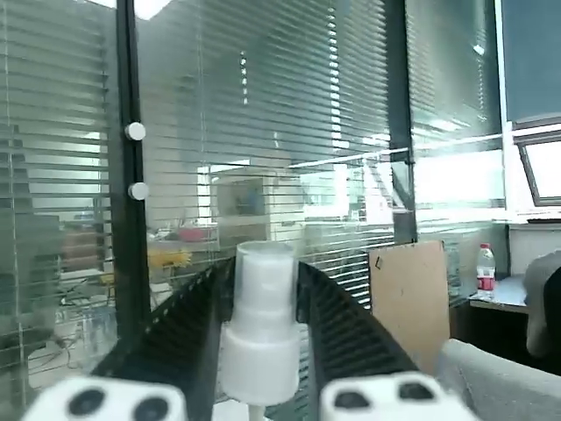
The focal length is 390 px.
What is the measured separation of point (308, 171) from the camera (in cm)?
95.7

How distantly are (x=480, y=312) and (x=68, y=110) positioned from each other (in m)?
1.354

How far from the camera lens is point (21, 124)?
591mm

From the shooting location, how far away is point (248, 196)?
845 mm

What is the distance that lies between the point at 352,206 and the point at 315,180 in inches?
5.94

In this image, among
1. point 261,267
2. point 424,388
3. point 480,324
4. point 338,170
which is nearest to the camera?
point 424,388

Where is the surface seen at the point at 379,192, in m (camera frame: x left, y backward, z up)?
(-0.256, -1.131, 0.052)

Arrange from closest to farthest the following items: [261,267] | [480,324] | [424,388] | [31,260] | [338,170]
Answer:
1. [424,388]
2. [261,267]
3. [31,260]
4. [338,170]
5. [480,324]

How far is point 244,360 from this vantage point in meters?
0.125

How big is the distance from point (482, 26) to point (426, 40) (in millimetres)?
446

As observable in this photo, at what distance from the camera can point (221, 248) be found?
79.7 centimetres

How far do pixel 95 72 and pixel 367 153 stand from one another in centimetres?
69.9

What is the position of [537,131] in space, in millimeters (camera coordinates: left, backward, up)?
(-961, -1536, 309)

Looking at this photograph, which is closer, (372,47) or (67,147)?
(67,147)

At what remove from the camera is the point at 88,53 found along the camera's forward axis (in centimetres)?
65.4

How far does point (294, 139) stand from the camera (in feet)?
3.076

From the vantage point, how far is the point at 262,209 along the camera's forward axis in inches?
34.09

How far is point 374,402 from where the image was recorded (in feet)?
0.239

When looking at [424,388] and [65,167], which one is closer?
[424,388]

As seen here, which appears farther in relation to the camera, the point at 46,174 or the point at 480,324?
the point at 480,324

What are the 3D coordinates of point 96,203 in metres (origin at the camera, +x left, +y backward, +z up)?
(0.318, -0.655, 0.011)

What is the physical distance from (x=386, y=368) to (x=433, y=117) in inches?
53.48

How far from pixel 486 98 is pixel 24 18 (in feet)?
5.024
